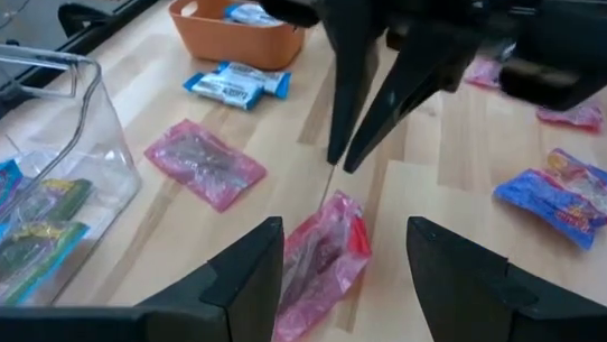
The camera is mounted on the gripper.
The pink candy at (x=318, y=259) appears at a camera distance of 25.8 cm.
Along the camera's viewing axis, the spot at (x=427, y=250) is 8.9 cm out.
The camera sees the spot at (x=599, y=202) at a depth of 27.0 cm.
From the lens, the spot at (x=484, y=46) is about 16.5 cm away.
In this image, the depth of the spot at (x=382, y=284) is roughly 24.6 cm.
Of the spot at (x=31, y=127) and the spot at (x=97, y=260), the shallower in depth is the spot at (x=97, y=260).
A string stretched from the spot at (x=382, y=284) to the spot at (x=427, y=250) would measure 16.8 cm.
